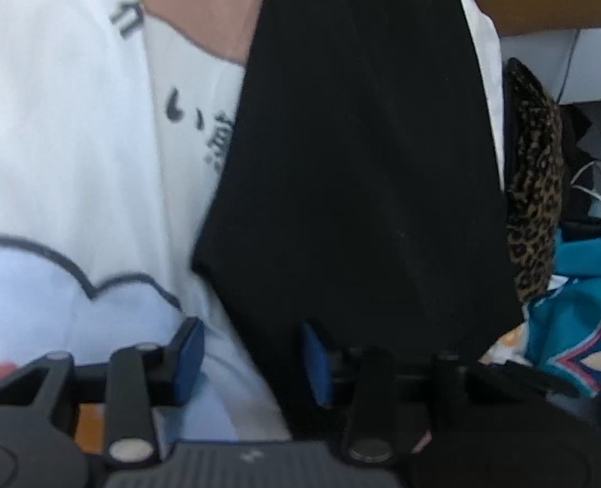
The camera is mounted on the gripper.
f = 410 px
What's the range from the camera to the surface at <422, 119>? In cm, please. 26.5 centimetres
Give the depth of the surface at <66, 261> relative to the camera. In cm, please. 11.2 centimetres
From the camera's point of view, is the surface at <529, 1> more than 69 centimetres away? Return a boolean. False
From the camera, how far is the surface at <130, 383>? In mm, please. 78 millimetres
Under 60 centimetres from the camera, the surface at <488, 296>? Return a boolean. True
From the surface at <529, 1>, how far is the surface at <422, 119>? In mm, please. 324 millimetres
